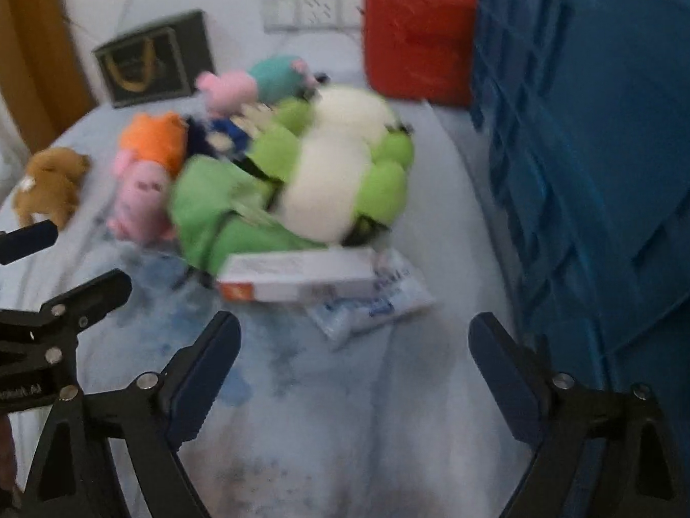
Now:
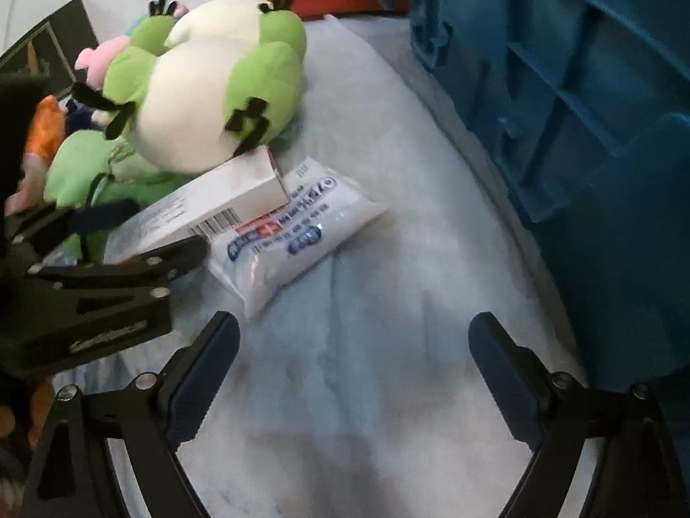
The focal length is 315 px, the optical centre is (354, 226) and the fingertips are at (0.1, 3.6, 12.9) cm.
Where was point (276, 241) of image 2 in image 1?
[363, 306]
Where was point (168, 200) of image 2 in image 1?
[290, 255]
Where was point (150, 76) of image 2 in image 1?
[298, 163]
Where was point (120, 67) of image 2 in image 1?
[272, 145]
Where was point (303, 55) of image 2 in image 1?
[409, 173]
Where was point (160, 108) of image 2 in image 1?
[304, 194]
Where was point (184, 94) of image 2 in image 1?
[323, 188]
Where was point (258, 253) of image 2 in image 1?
[349, 311]
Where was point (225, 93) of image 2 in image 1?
[354, 198]
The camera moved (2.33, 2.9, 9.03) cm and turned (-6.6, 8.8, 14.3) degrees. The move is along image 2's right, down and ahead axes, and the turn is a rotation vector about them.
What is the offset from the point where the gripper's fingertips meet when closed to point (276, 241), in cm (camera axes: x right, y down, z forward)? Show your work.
Match in image 1: (363, 306)
Lens distortion: small
Corrected for the turn = (363, 306) rotated by (6.6, -8.8, -14.3) degrees = (330, 270)
Shift in x = 330 - 276 = 54 px
Pixels from centre = 330 - 354 = -24 px
Depth = (focal length * move right - pixels from centre * move ahead) / shift = (315 * 2.33 - (-24) * 9.03) / 54 = (733.95 - (-216.72)) / 54 = 950.67 / 54 = 17.6 cm
Right of the camera ~ -4.5 cm
Down from the camera ~ 0.9 cm
From the fingertips = (right, down, depth) - fingertips = (-4.5, 0.9, 17.6) - (0.1, 3.6, 12.9) = (-4.6, -2.7, 4.7) cm
Between the fingers? no
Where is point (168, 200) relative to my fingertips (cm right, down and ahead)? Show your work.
Match in image 1: (290, 255)
Lens distortion: too large to triangulate
Depth by eye ~ 16.8 cm
Right of the camera ~ -11.4 cm
Down from the camera ~ -1.5 cm
From the fingertips = (right, down, depth) - fingertips = (-11.4, -1.5, 16.8) - (0.1, 3.6, 12.9) = (-11.5, -5.1, 3.9) cm
Between the fingers? no
